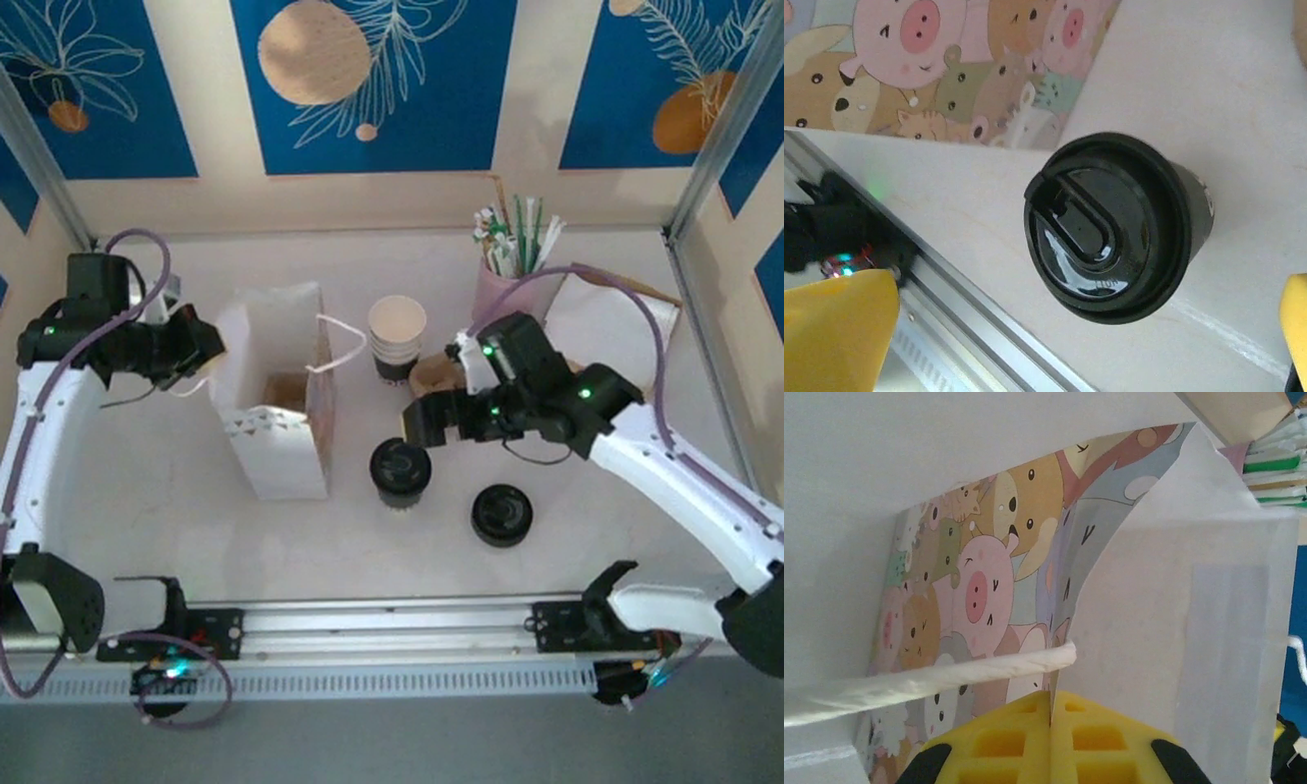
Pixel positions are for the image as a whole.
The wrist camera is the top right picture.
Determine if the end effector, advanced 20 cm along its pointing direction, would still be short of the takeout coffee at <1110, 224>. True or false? False.
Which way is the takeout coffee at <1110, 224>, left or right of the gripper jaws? Right.
